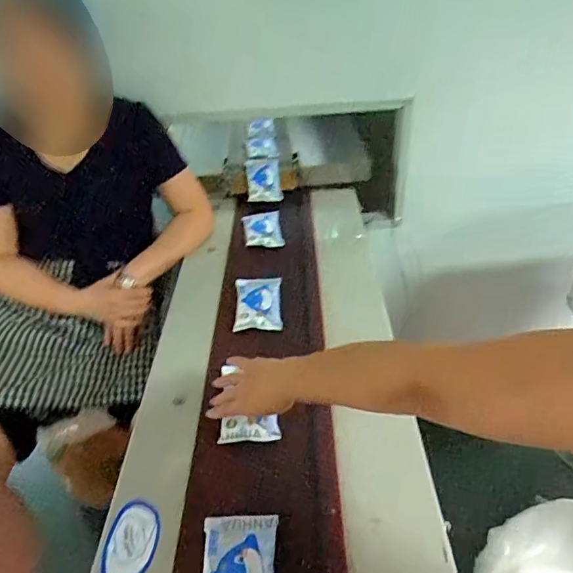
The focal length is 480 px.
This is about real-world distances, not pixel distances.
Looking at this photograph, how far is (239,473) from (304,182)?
78.3cm

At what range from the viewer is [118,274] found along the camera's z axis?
98.8 cm

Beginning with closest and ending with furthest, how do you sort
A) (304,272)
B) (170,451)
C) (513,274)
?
1. (170,451)
2. (304,272)
3. (513,274)

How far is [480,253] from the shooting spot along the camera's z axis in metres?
1.386

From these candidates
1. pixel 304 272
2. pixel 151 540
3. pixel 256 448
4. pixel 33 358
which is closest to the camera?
pixel 151 540

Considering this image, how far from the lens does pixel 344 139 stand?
3.553 feet

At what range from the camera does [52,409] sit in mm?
933

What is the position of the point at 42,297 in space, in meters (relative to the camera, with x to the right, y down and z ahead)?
(-0.488, 0.022, 0.950)

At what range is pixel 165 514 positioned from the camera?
0.757 meters

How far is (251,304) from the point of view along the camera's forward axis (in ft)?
2.858

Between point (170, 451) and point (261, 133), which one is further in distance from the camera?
point (261, 133)

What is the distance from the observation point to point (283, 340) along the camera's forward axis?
114.1cm

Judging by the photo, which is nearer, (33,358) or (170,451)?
(170,451)

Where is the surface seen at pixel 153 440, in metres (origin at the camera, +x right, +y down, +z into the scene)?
(-0.217, 0.252, 0.780)

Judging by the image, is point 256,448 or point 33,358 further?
point 33,358

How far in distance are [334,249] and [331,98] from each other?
1.690 feet

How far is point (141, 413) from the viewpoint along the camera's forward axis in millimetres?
782

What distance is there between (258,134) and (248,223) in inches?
13.75

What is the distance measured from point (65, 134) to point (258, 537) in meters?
1.006

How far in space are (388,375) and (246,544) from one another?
0.278m

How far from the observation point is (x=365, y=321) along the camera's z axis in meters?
1.139

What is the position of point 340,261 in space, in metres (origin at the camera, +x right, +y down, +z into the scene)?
(0.170, -0.078, 1.481)

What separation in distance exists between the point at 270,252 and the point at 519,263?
82.7cm
